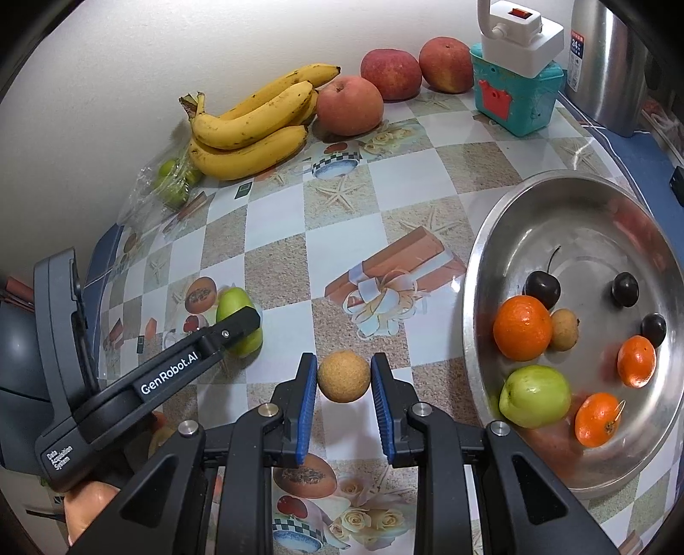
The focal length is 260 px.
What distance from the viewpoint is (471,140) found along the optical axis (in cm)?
20.0

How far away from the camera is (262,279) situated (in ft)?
0.738

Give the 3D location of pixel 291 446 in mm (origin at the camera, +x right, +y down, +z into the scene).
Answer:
(-15, 46, 68)

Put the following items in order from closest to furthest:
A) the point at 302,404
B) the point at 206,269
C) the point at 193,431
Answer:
the point at 193,431 < the point at 302,404 < the point at 206,269

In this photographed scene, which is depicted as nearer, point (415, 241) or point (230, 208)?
point (415, 241)

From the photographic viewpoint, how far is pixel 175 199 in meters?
0.305

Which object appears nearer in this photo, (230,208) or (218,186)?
(230,208)

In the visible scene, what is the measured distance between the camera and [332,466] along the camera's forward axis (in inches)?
6.19

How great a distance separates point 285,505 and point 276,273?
0.196m

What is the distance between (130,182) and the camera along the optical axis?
1.261 ft

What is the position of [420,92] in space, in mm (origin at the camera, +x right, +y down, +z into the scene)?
(101, -258, 251)

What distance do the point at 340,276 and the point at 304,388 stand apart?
11.9cm

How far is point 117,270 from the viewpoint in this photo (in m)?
0.360

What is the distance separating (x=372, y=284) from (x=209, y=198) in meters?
0.262

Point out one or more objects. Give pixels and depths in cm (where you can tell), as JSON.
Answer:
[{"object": "small tan round fruit", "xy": [343, 376], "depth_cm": 11.1}, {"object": "tablecloth", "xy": [343, 238], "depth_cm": 20.9}, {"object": "steel kettle", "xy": [607, 59]}, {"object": "white plug block", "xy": [519, 36]}, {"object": "steel dish", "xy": [482, 255], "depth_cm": 13.9}, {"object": "green apple", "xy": [534, 395], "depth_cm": 10.2}]

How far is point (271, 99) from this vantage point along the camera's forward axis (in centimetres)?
24.5

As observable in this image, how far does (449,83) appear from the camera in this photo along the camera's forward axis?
0.215 m

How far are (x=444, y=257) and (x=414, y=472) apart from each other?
0.152m
